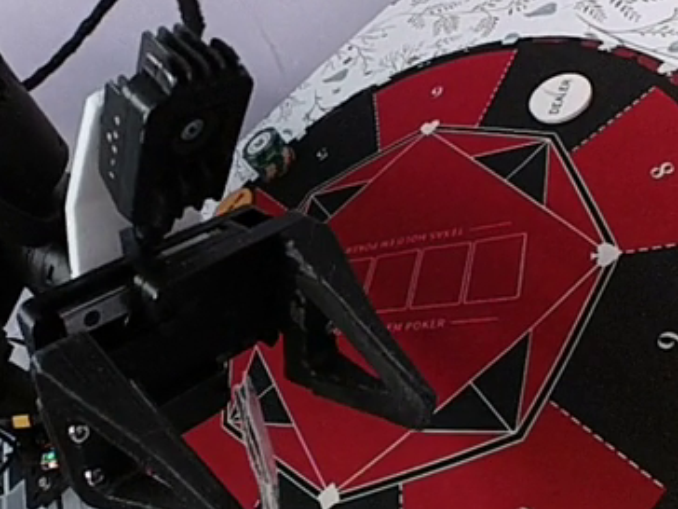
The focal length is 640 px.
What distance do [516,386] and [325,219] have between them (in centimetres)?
22.9

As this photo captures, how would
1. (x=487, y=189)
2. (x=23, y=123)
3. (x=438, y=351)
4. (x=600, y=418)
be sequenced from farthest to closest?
1. (x=487, y=189)
2. (x=438, y=351)
3. (x=600, y=418)
4. (x=23, y=123)

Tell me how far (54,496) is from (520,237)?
424mm

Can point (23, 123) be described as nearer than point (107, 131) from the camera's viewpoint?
No

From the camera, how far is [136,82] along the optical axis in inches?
5.97

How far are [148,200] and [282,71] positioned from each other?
1.895 ft

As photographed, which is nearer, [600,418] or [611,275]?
[600,418]

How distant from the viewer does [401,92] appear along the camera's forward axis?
546 mm

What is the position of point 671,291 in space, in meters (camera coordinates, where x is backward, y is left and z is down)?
(-0.292, -0.168, 0.018)

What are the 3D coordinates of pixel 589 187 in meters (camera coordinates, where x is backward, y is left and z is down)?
(-0.362, -0.151, -0.040)

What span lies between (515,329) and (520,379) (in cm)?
3.2

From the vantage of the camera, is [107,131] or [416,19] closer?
[107,131]

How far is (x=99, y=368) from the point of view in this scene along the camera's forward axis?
0.167 metres

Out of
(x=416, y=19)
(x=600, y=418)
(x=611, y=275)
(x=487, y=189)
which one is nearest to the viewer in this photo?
(x=600, y=418)

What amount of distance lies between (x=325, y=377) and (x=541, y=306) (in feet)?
0.505

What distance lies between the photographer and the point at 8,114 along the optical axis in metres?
0.209

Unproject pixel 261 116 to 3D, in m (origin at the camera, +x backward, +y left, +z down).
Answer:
(-0.732, 0.090, -0.162)

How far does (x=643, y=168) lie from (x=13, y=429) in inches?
21.62

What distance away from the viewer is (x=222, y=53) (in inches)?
6.28

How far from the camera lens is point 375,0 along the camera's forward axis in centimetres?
73.0

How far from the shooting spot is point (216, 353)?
9.10 inches

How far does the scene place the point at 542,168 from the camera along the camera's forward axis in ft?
1.289

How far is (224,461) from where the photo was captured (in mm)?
396
